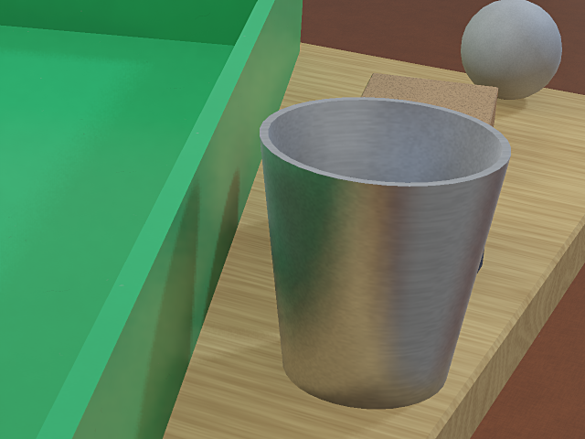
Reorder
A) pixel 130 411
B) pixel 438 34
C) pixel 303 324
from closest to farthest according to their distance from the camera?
pixel 130 411 < pixel 303 324 < pixel 438 34

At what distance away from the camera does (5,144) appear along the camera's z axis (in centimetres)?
70.4

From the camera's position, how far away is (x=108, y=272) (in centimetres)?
58.0

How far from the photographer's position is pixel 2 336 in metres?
0.526

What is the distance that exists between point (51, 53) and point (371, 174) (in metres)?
0.360

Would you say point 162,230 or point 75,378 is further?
point 162,230

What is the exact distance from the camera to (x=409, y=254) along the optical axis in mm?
467

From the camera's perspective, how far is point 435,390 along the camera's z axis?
1.675 ft

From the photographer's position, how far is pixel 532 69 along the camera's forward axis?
0.791m

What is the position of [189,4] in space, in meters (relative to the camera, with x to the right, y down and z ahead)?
(-0.062, -0.130, 0.871)

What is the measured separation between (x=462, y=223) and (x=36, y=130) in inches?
12.51

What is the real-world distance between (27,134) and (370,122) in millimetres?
247

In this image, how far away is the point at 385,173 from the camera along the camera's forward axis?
1.756ft

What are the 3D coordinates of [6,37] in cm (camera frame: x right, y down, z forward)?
(-17.2, -11.0, 86.7)

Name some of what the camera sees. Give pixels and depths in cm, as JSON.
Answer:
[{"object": "cup", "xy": [376, 241], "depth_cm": 46.4}]

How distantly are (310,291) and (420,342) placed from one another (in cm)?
4.2

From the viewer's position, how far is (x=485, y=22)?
2.611ft

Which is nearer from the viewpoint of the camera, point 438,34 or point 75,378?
point 75,378
